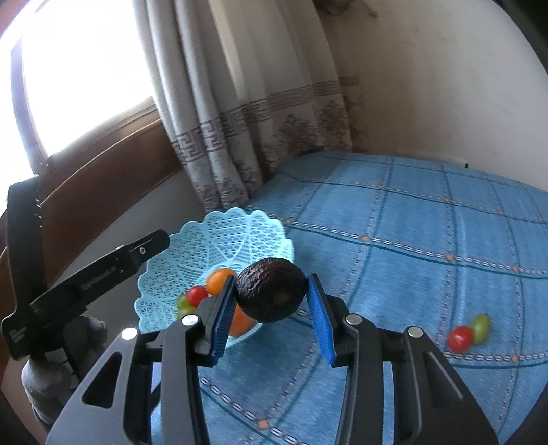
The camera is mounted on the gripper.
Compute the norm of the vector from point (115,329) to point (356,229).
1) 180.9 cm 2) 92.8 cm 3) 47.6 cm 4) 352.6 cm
3
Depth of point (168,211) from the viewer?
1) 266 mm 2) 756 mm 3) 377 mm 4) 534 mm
3
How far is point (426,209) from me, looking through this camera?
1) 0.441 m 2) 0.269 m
2
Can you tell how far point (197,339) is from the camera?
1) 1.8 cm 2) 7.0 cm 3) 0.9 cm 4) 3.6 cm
2
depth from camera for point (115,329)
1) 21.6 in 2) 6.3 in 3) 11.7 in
3
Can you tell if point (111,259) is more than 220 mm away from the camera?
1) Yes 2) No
2
